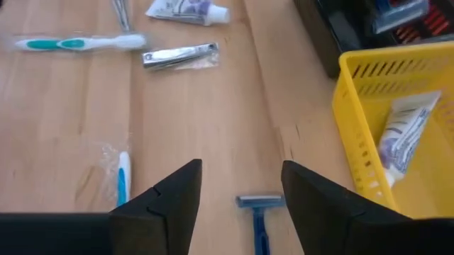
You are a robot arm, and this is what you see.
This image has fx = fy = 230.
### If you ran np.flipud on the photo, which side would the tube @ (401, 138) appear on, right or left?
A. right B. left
A

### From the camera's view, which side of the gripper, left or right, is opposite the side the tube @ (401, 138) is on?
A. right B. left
B

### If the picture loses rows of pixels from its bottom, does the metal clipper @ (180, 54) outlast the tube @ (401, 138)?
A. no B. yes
B

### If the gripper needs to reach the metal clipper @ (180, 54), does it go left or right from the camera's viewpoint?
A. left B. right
A

